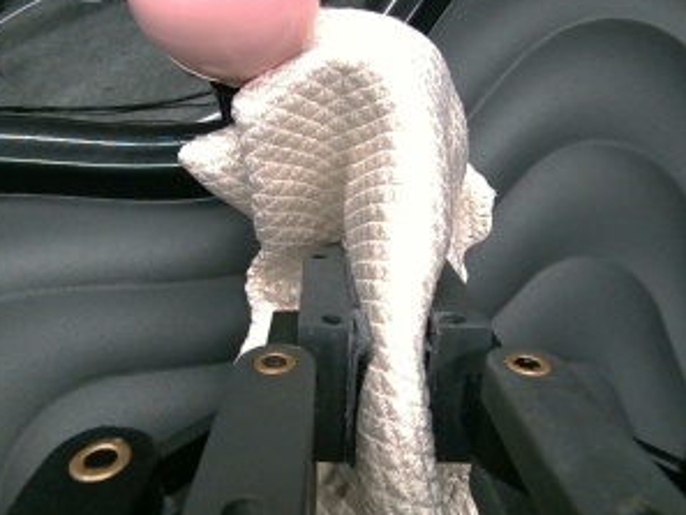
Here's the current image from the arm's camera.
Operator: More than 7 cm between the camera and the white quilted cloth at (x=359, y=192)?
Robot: yes
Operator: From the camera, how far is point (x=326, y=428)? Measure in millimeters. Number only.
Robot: 81
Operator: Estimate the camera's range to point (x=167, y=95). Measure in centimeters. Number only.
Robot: 127.7
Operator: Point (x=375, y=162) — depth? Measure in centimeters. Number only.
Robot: 9.1
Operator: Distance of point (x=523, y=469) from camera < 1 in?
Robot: no
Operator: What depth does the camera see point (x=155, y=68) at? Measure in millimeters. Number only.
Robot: 1323
